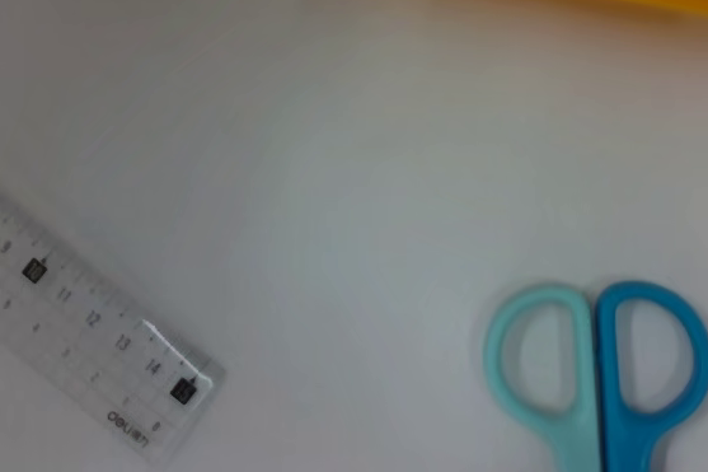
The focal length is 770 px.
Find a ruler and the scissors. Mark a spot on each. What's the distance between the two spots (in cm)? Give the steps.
Ruler: at (83, 335), depth ≈ 20.0 cm
Scissors: at (631, 433), depth ≈ 18.0 cm
Offset across the image ≈ 13.7 cm
Depth offset = 20.0 - 18.0 = 2.0 cm
Straight-line distance = √(offset across the image² + depth offset²) = √(13.7² + 2.0²) = 13.8 cm
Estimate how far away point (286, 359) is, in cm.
19.4
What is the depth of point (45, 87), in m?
0.21
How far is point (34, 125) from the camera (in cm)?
21.1
